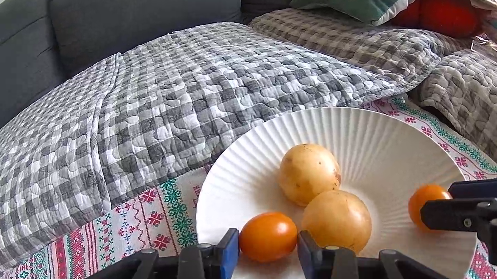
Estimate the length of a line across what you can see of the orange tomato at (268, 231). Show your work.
Real span ≈ 3.0 cm
Edge pixels: (268, 212), (268, 262)
Span in the image = 262 - 212 = 50 px
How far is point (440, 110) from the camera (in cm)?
26.6
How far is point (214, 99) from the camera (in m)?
0.27
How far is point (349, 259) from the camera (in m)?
0.09
